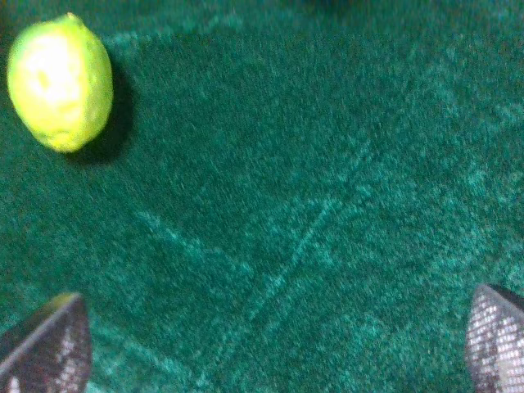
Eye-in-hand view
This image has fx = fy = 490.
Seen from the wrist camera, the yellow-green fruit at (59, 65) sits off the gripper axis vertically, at 33 mm up.
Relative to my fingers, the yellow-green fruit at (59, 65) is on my left.
